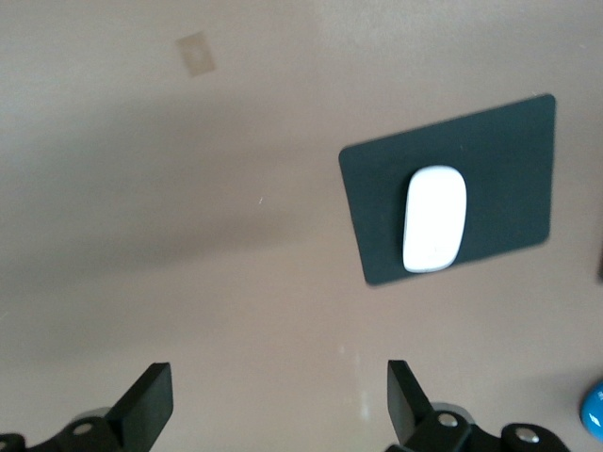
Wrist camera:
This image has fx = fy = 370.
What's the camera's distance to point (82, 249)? 0.364 metres
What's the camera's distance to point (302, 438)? 0.509 metres
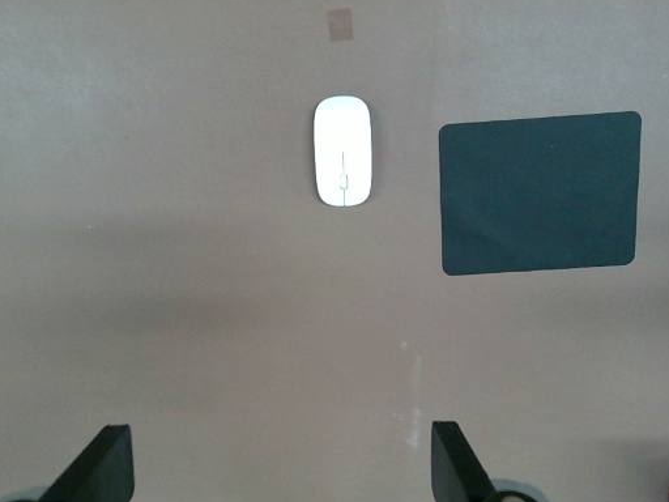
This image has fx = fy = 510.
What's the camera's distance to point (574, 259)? 0.559 metres
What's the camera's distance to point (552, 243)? 0.555 metres
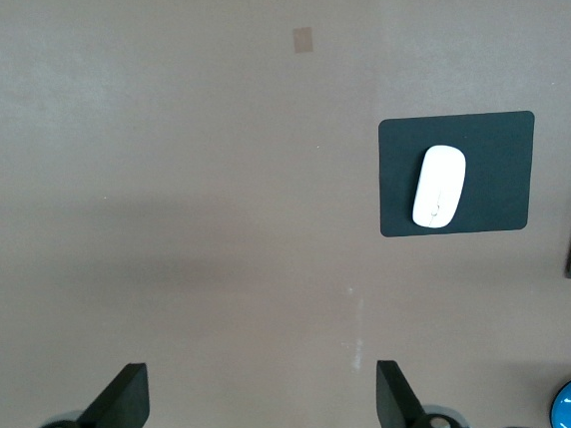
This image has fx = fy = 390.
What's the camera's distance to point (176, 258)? 0.567 metres
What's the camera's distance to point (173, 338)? 0.592 metres
